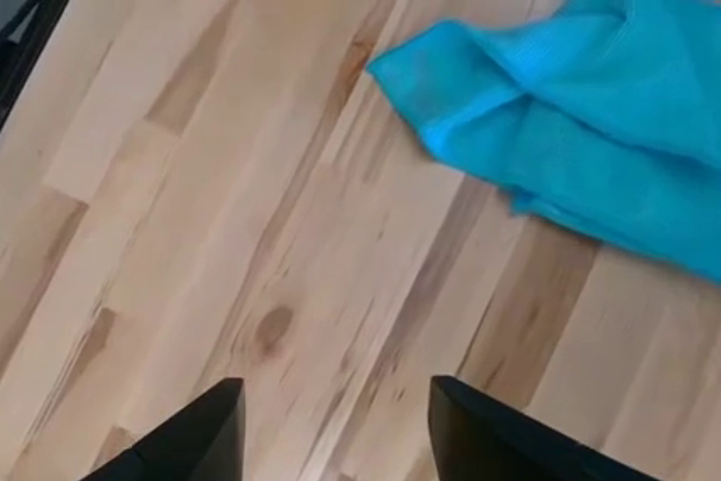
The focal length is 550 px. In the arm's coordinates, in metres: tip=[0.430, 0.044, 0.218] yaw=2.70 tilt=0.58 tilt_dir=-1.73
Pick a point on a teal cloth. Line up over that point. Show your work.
Teal cloth: pixel (628, 109)
Going straight down, the gripper lands at: (377, 408)
Error right in the picture ≈ 0.142 m
Error up in the picture ≈ 0.162 m
Picture right, in the arm's axes = (cos(yaw), sin(yaw)) = (cos(2.70), sin(2.70)) = (-0.904, 0.427)
Picture up, in the arm's axes = (-sin(yaw), cos(yaw)) = (-0.427, -0.904)
Move = error right × picture right + error up × picture up = 0.142 × (-0.904, 0.427) + 0.162 × (-0.427, -0.904) = (-0.198, -0.086) m
New position = tip + move = (0.430, 0.044) + (-0.198, -0.086) = (0.232, -0.042) m
Distance to move = √((-0.198)² + (-0.086)²) = 0.216 m
Lined up to begin with (within 0.02 m)? 0.216 ≥ 0.02, so no
